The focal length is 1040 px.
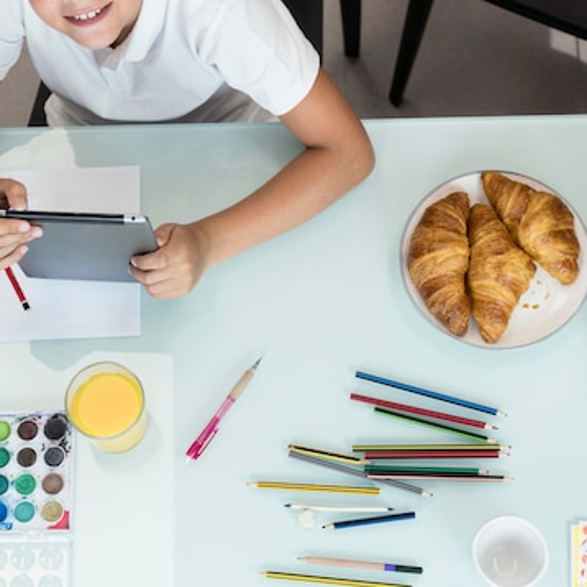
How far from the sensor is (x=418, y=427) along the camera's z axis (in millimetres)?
1127

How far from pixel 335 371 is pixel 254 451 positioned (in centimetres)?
12

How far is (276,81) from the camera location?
3.78 ft

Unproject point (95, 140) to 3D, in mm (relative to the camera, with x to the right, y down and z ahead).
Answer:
(-234, -182, 1217)

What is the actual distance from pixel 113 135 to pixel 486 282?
18.2 inches

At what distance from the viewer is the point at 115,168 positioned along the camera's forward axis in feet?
3.96

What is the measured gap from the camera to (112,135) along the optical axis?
4.00ft

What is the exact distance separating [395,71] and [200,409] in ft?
3.54

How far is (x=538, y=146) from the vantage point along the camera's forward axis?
1.22 meters

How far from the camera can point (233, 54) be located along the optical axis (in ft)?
3.84

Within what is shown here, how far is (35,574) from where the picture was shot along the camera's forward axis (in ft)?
3.48

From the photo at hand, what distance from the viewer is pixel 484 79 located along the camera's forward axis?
2123 mm

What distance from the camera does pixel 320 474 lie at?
3.63 ft

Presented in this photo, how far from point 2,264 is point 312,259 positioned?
0.34m

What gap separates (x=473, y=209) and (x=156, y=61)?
0.42 m

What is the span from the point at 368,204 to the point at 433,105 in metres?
0.97

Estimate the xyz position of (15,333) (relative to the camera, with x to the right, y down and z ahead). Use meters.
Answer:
(-0.31, 0.05, 1.14)

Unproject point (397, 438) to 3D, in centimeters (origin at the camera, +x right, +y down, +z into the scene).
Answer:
(11, 15, 112)
